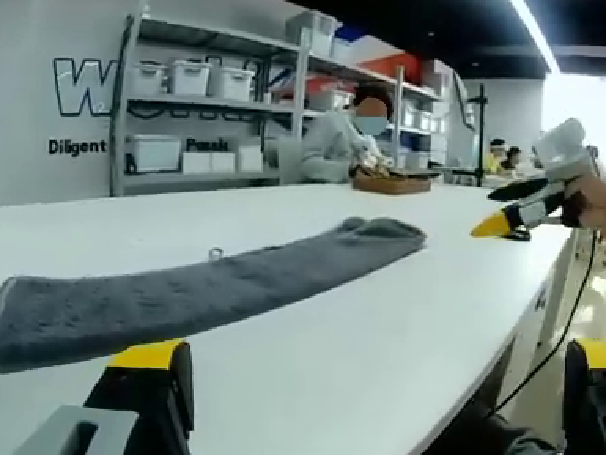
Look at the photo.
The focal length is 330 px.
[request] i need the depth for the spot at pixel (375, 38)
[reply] Approx. 4.14 m.
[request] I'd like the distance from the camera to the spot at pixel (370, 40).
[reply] Approx. 4.08 m.
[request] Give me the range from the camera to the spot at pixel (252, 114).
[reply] Approx. 3.12 m.
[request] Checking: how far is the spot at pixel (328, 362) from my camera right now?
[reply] Approx. 0.28 m.
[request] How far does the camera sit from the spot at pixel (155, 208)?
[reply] Approx. 0.91 m.
